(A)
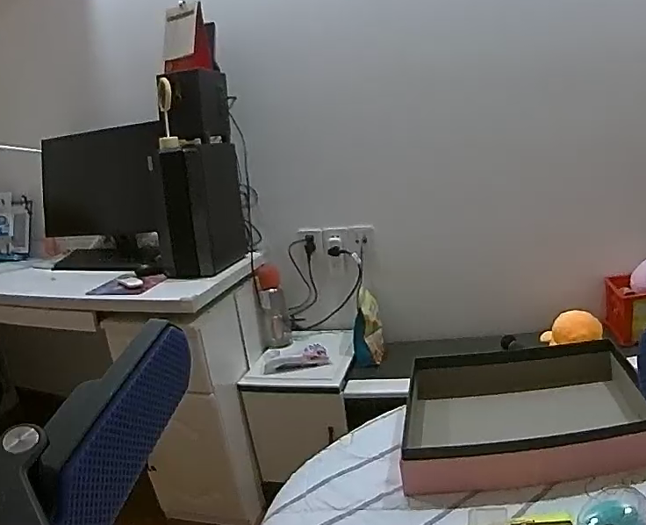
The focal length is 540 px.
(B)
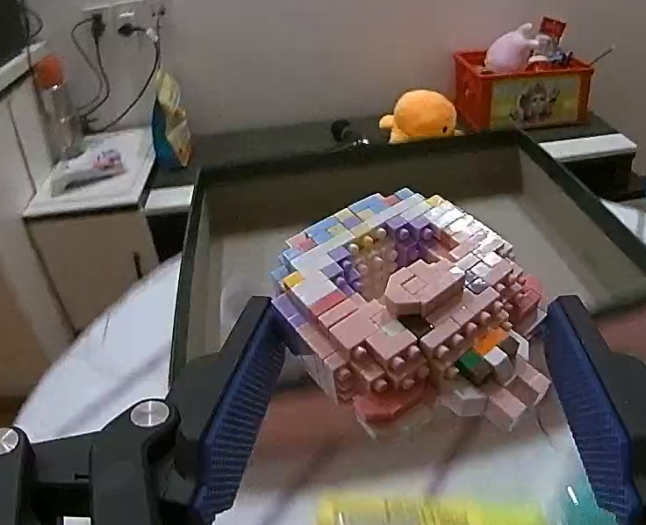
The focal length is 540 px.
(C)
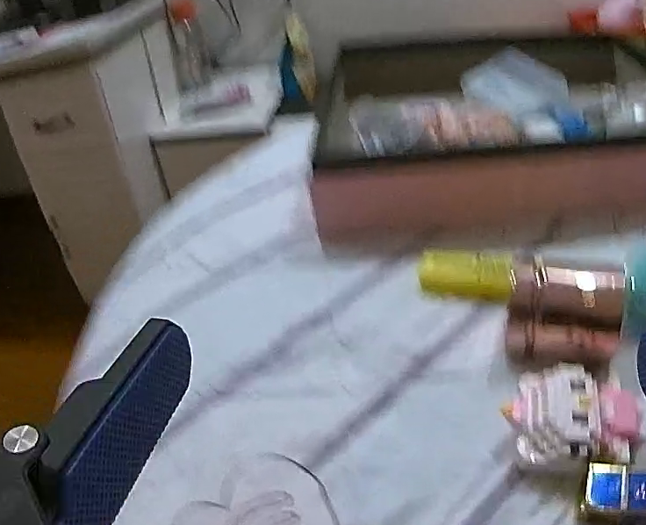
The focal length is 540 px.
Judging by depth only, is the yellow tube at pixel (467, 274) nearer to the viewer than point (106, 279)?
yes
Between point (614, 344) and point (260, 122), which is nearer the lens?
point (614, 344)
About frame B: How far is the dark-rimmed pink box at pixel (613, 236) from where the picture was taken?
approx. 0.32 m
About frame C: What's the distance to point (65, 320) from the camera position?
approx. 1.44 m
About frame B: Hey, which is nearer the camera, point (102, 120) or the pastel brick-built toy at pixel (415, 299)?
the pastel brick-built toy at pixel (415, 299)
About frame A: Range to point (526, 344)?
approx. 1.52 m
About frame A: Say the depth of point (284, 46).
approx. 1.64 m
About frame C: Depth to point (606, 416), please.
approx. 0.18 m
